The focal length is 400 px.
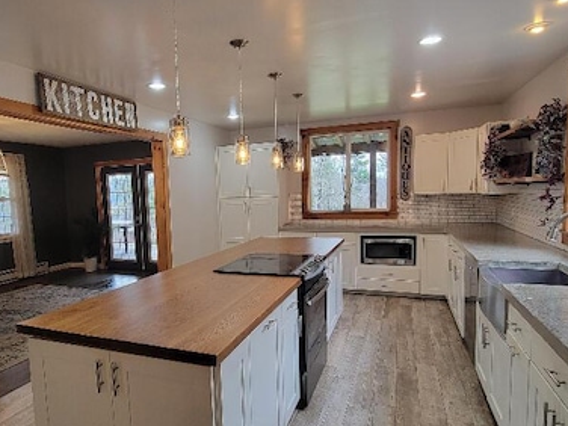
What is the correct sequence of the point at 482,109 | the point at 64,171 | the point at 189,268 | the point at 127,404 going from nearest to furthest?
the point at 127,404
the point at 189,268
the point at 482,109
the point at 64,171

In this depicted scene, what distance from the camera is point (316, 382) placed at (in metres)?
2.88

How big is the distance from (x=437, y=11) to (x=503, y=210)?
3.48m

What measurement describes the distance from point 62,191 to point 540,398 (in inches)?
315

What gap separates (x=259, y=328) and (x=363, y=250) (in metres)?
3.60

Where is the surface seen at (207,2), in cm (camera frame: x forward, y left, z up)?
(207, 40, 107)

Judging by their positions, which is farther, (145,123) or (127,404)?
(145,123)

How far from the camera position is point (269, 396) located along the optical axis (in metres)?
1.99

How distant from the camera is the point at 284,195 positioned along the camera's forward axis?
6.07 m

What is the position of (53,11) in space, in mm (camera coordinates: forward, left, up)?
(2028, 1209, 1051)

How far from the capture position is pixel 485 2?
236cm

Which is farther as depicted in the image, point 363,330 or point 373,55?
point 363,330

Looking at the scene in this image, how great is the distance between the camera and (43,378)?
5.23ft

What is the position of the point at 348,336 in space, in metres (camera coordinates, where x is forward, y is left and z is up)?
(3.92, -0.59, -1.19)

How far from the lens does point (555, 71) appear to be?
140 inches

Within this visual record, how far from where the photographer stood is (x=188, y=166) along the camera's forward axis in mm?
5114

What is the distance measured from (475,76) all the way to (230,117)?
8.92ft

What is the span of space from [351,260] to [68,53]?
3939 mm

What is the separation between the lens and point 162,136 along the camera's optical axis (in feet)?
14.8

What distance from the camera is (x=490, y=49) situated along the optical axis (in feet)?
10.4

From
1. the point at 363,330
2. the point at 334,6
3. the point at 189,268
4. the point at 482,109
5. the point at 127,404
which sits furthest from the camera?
the point at 482,109

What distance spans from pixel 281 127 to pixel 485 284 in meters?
3.99

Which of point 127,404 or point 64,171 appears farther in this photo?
point 64,171
